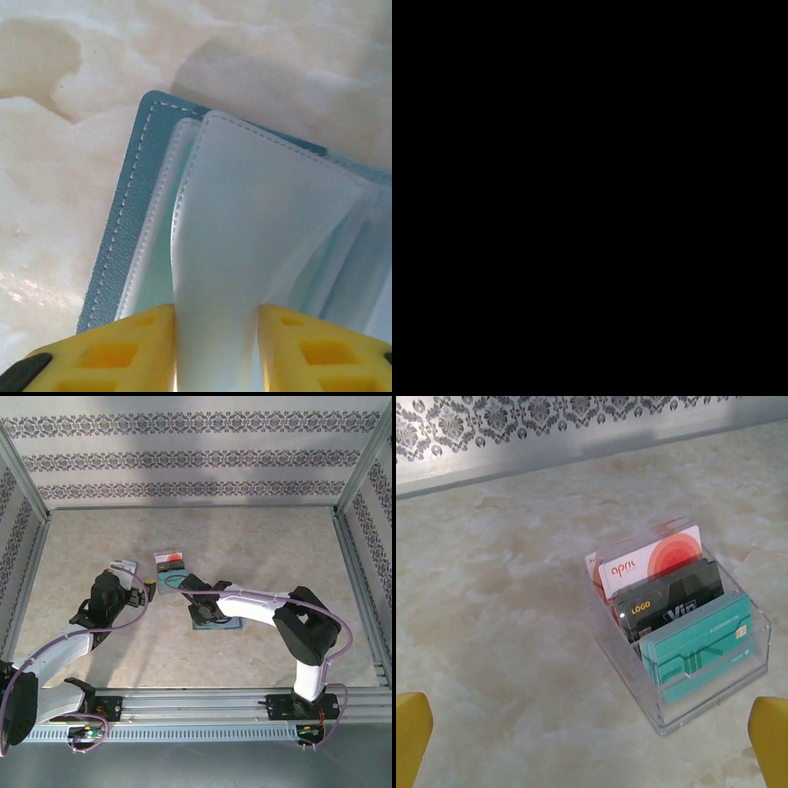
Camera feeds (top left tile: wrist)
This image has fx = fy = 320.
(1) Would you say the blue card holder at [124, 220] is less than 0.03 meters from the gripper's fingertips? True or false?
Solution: False
